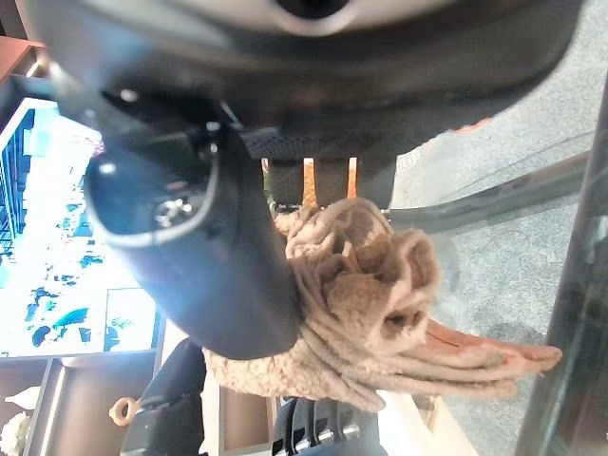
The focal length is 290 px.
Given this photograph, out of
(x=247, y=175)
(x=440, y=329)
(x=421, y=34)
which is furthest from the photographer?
(x=440, y=329)

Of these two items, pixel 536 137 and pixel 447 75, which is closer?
pixel 447 75

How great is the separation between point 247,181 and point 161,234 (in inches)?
0.83

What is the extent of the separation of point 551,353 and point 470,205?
620 millimetres

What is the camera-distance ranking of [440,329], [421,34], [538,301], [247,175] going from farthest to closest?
[538,301] > [440,329] > [247,175] > [421,34]

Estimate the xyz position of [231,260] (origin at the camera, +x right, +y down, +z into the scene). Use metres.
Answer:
(-0.017, 0.005, 0.065)

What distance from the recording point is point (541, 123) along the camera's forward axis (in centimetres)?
53.3

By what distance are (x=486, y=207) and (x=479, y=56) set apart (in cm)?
69.1

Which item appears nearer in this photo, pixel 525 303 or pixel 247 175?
pixel 247 175

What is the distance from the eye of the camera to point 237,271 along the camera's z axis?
6.8 cm

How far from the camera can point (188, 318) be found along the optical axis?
7.1cm

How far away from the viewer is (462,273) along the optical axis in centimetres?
69.8

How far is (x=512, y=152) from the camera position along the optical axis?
0.579 m

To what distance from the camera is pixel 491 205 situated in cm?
61.4

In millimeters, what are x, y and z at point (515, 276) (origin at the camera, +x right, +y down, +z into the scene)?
(434, 75, 582)

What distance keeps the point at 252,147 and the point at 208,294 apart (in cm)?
3.7

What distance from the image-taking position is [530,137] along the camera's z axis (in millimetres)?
549

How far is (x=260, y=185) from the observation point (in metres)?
0.069

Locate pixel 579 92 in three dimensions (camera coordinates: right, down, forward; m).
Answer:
(0.474, -0.255, 0.478)

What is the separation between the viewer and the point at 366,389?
0.282ft

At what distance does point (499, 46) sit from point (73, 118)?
2.83 inches

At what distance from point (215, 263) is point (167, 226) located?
1.3 centimetres

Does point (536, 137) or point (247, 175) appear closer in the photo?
point (247, 175)
